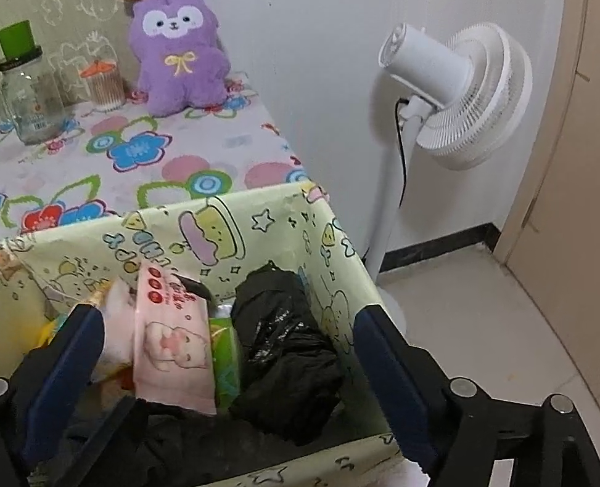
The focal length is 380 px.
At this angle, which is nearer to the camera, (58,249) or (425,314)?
(58,249)

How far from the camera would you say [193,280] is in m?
0.224

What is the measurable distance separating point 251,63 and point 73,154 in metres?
0.369

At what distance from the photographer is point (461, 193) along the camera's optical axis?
3.618ft

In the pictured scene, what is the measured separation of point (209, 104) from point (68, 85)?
0.942 ft

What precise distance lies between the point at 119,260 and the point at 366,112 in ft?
2.321

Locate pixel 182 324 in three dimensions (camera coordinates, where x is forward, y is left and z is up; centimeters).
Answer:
(18.4, 5.8, -4.2)

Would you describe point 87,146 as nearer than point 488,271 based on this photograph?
Yes

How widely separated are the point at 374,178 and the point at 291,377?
831mm

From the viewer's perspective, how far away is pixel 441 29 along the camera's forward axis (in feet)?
2.309

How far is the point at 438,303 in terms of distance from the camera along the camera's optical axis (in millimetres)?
1178

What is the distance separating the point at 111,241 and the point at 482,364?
3.673 feet

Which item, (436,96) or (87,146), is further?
(436,96)

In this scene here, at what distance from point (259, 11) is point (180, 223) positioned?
21.31 inches

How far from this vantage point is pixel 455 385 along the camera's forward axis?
81mm

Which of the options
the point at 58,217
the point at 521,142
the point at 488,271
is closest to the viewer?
the point at 58,217

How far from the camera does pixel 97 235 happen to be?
18.9 centimetres

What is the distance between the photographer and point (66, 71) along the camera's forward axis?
519mm

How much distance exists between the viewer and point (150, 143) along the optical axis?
1.458 ft

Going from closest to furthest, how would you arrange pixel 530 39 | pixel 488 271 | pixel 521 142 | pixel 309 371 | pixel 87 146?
pixel 309 371
pixel 87 146
pixel 530 39
pixel 521 142
pixel 488 271

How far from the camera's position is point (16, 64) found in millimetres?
368

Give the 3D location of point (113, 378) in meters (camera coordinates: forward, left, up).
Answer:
(0.170, 0.092, -0.072)

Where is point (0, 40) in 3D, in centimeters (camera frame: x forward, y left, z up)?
(34.7, 40.3, 28.1)
